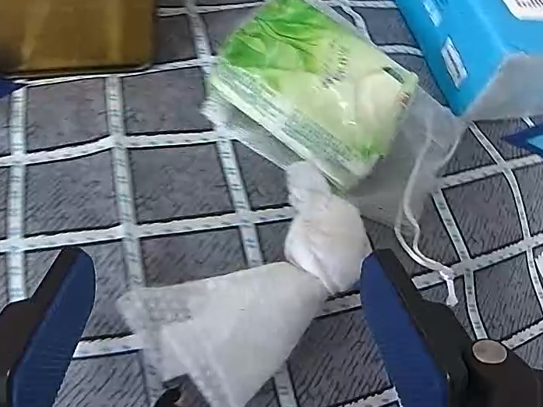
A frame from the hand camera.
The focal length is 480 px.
If air were blown at the blue tissue pack at pixel x=509, y=47 from the outside inward toward the photo's middle, which way would the blue tissue pack at pixel x=509, y=47 be pushed, right or left?
Left.
To drag the blue tissue pack at pixel x=509, y=47 toward the centre of the photo, which way should it be pulled, left or right?
Left.
